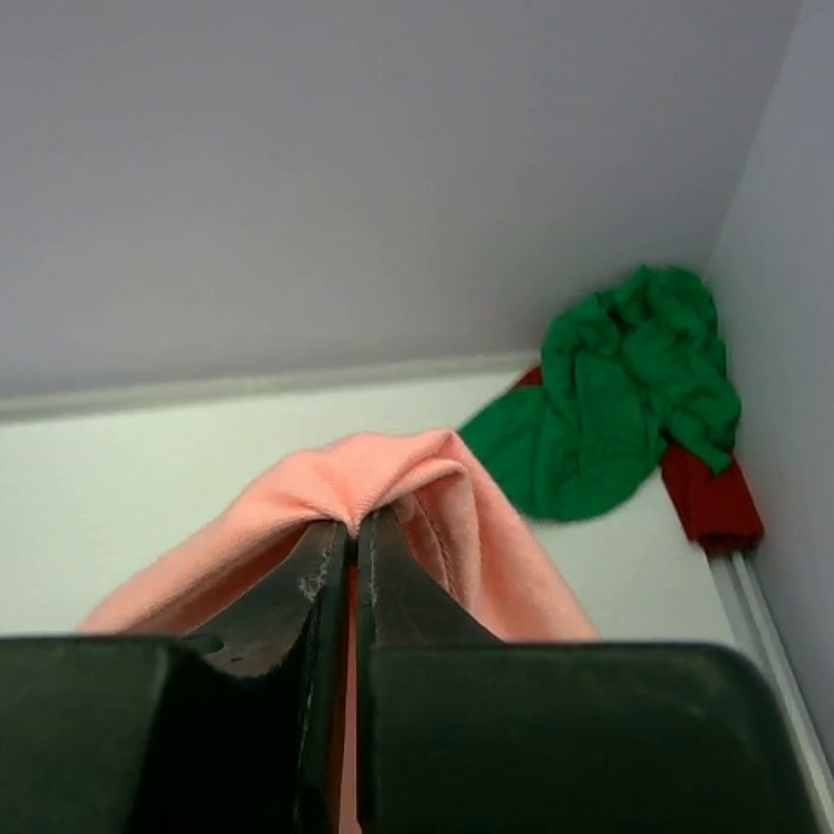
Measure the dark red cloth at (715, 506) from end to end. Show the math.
Real size ≈ 11.1 cm
Edge pixels: (693, 453), (734, 551)
Apparent size = √((734 - 693)² + (551 - 453)²) = 106 px
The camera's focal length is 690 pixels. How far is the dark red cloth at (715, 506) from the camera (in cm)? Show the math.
Distance from the camera = focal length × real size / apparent size = 690 × 11.1 / 106 = 72.3 cm
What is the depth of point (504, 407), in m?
0.809
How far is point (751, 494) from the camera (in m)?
0.745
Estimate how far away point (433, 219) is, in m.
0.716
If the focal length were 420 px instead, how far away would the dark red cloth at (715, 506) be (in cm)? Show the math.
Distance from the camera = focal length × real size / apparent size = 420 × 11.1 / 106 = 44.0 cm
